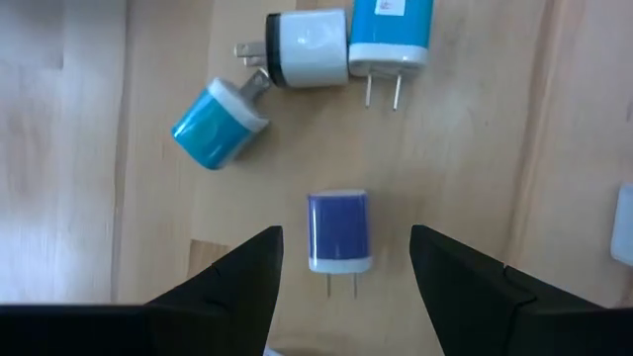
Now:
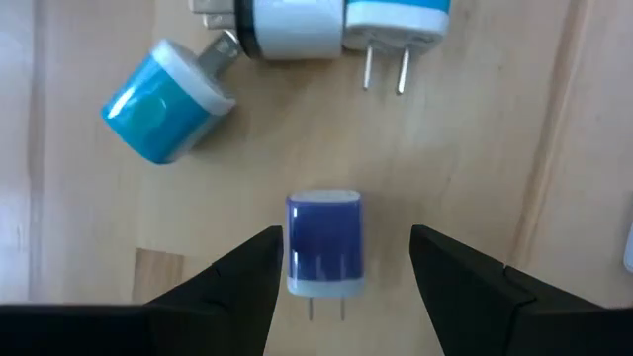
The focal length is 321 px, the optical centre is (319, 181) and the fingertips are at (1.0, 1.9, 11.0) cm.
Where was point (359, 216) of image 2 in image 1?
[365, 208]
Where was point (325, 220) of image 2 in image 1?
[338, 211]
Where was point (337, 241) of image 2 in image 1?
[348, 228]
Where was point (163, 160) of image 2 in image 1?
[215, 166]
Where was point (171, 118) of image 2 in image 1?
[220, 134]
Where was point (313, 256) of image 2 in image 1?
[328, 240]
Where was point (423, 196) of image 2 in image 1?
[422, 194]
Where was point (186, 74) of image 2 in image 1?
[231, 102]
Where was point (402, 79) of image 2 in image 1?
[395, 99]
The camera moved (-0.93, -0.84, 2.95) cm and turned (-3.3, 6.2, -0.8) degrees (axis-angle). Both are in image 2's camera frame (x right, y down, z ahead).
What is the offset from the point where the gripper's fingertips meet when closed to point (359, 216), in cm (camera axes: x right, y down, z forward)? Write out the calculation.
Match in image 1: (365, 208)
Lens distortion: small
Corrected for the turn = (365, 208) rotated by (3.3, -6.2, 0.8) degrees = (330, 190)
Shift in x = 330 - 359 = -29 px
Pixels from centre = 330 - 319 = 11 px
Depth = (focal length * move right - pixels from centre * move ahead) / shift = (321 * (-0.93) - 11 * 2.95) / (-29) = (-298.53 - 32.45) / (-29) = -330.98 / (-29) = 11.4 cm
Right of the camera = (x - centre x) * depth / focal length = (359 - 319) * 11.4 / 321 = 1.4 cm
Down from the camera = (y - centre y) * depth / focal length = (216 - 181) * 11.4 / 321 = 1.2 cm
From the fingertips = (right, down, depth) - fingertips = (1.4, 1.2, 11.4) - (1.0, 1.9, 11.0) = (0.4, -0.7, 0.4) cm
Between the fingers? maybe
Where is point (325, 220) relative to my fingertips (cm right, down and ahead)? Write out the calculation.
Match in image 1: (338, 211)
Lens distortion: small
Corrected for the turn = (338, 211) rotated by (3.3, -6.2, 0.8) degrees = (303, 192)
Shift in y = 192 - 220 = -28 px
Pixels from centre = 192 - 181 = 11 px
Depth = (focal length * move down - pixels from centre * move ahead) / shift = (321 * (-0.84) - 11 * 2.95) / (-28) = (-269.64 - 32.45) / (-28) = -302.09 / (-28) = 10.8 cm
Right of the camera = (x - centre x) * depth / focal length = (325 - 319) * 10.8 / 321 = 0.2 cm
Down from the camera = (y - centre y) * depth / focal length = (220 - 181) * 10.8 / 321 = 1.3 cm
From the fingertips = (right, down, depth) - fingertips = (0.2, 1.3, 10.8) - (1.0, 1.9, 11.0) = (-0.8, -0.6, -0.2) cm
Between the fingers? yes
